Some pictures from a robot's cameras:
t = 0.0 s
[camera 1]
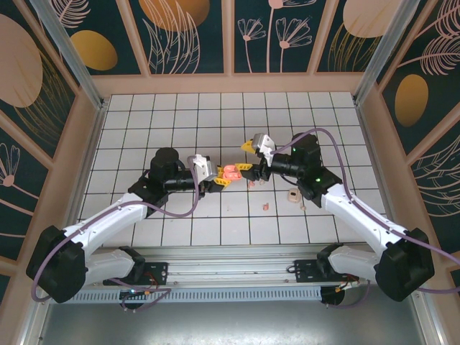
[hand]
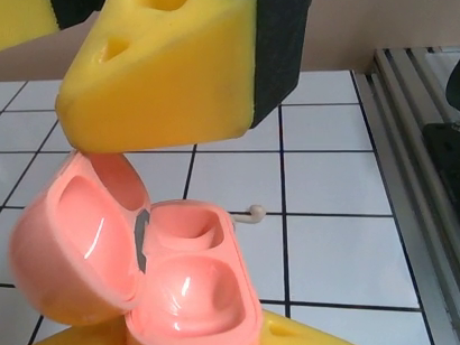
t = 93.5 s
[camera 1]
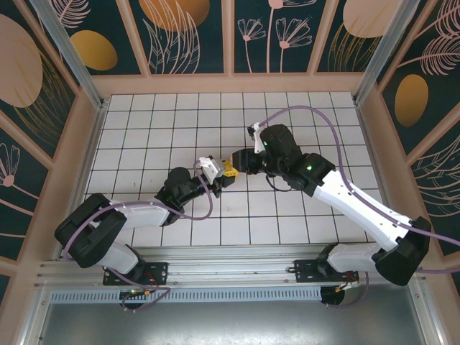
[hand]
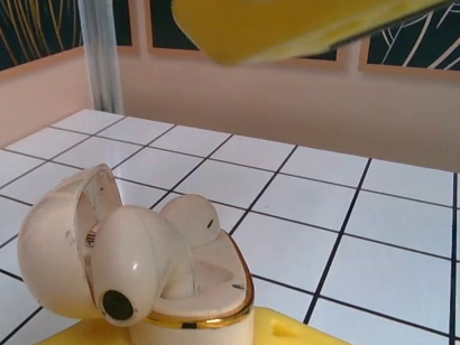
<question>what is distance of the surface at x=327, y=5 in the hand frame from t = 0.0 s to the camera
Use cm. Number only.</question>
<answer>66.2</answer>
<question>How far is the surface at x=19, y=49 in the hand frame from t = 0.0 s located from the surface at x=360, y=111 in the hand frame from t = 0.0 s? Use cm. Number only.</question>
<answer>56.0</answer>
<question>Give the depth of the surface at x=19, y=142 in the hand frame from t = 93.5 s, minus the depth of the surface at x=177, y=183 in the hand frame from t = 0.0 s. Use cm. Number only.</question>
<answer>17.7</answer>
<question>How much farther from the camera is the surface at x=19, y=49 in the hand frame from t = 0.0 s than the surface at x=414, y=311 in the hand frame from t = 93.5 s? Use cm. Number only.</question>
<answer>35.4</answer>
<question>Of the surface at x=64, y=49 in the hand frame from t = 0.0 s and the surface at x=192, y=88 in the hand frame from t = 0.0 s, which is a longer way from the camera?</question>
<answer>surface at x=64, y=49 in the hand frame from t = 0.0 s</answer>
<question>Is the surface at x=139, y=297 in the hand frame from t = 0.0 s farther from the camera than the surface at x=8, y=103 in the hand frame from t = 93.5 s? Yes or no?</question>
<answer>No</answer>
